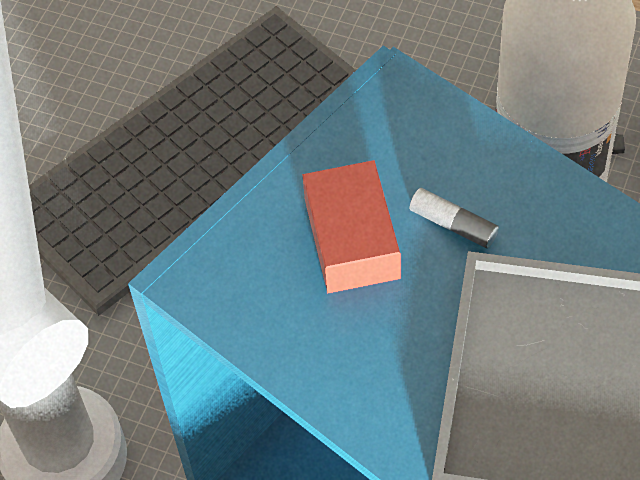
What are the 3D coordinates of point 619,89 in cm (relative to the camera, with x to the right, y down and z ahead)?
(20.5, -10.3, 105.9)

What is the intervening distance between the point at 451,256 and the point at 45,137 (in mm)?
532

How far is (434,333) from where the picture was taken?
837 millimetres

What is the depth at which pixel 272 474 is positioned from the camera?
1106 mm

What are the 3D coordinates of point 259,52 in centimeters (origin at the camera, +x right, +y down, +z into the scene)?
(-5.1, -15.9, 131.1)

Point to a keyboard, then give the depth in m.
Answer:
(177,155), 1.257 m

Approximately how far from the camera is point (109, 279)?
1.193 metres

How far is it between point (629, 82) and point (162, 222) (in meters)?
0.406

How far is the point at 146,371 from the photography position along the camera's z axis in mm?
1168

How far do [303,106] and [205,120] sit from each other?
8.1 centimetres

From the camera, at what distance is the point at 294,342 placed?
838mm

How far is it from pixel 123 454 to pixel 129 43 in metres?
0.397

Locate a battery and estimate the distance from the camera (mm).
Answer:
(454, 217), 861 mm

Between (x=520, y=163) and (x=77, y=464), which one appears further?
(x=77, y=464)

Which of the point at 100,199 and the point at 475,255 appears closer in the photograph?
the point at 475,255

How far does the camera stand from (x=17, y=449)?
1.099 m

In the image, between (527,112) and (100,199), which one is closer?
(527,112)

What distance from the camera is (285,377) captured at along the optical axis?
32.57 inches

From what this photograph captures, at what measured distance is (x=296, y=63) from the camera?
4.261 ft
